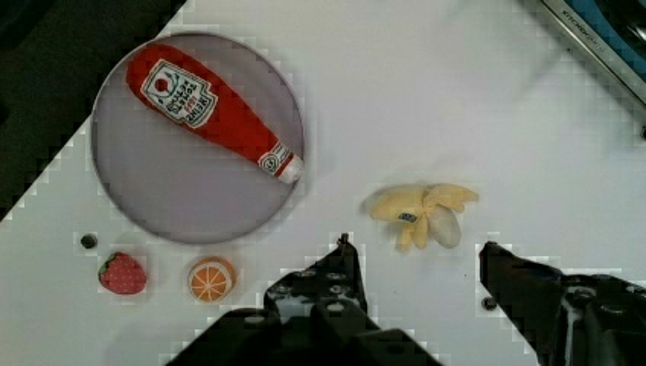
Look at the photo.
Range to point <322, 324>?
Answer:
10.4 centimeters
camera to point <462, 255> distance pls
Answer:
58.2 centimeters
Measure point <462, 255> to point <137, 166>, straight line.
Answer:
40.6 centimeters
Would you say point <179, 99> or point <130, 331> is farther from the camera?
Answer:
Point <130, 331>
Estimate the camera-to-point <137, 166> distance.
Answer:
55.6 centimeters
